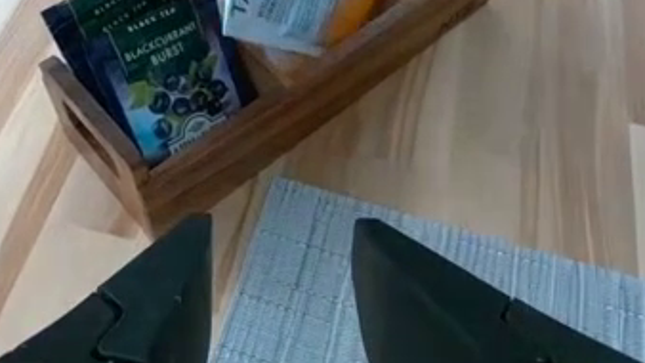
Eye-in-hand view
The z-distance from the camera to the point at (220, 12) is 27 cm.
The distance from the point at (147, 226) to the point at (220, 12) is 10 cm.
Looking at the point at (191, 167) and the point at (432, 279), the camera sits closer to the point at (432, 279).
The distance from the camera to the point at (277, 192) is 30 cm.
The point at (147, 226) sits 27 cm from the camera.
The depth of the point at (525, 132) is 33 cm.
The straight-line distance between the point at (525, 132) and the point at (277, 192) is 13 cm.
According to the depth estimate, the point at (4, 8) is 34 cm from the camera.
